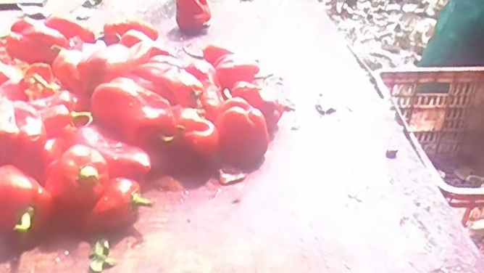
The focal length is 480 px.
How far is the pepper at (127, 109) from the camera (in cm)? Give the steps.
Endpoints: (94, 89), (172, 133)
Physical size ~ 13.8 cm
Apparent size = sqrt((172 - 94)**2 + (133 - 89)**2) = 90 px
Distance = focal length * physical size / apparent size = 480 * 13.8 / 90 = 73.6 cm
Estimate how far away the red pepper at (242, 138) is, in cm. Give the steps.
Endpoints: (242, 99), (242, 169)
Physical size ~ 11.4 cm
Apparent size = 169 - 99 = 70 px
Distance = focal length * physical size / apparent size = 480 * 11.4 / 70 = 78.2 cm
